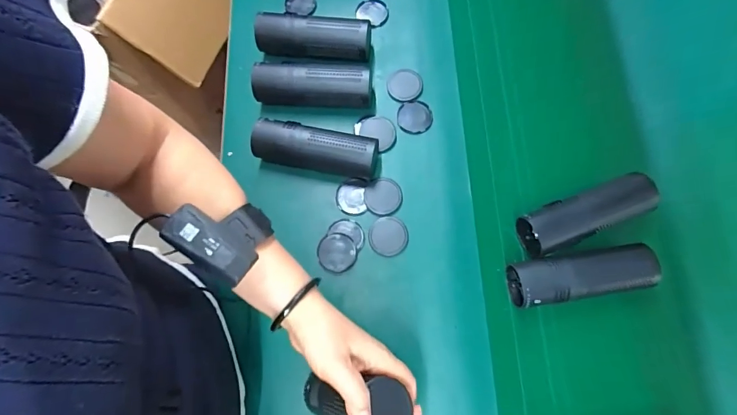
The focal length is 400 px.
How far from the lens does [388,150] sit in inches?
22.17

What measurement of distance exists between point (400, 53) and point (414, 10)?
77mm

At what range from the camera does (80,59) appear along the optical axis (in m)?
0.220

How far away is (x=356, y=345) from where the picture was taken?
1.111ft

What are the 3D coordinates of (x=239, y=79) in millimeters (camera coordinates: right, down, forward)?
(-258, -256, 794)

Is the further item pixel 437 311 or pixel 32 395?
pixel 437 311

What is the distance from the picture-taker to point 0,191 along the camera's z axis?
15.6cm

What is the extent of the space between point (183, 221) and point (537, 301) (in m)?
0.388

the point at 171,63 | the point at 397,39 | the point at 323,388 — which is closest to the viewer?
the point at 323,388

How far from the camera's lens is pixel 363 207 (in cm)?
53.8

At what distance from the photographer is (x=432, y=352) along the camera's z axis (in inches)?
20.12

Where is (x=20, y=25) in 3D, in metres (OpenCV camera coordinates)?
(-0.169, -0.088, 0.193)

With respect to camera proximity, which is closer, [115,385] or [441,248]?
[115,385]

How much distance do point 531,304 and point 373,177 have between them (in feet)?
0.828

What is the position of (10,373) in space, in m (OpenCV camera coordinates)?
(-0.132, 0.061, 0.147)

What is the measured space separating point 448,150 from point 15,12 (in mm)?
461

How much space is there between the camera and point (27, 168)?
16.6cm

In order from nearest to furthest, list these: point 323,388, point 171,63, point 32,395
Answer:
1. point 32,395
2. point 323,388
3. point 171,63

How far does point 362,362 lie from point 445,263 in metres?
0.215

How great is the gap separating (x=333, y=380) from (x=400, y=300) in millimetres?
220

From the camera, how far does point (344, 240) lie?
521 mm

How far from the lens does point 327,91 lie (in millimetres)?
546

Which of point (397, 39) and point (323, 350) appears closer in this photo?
point (323, 350)
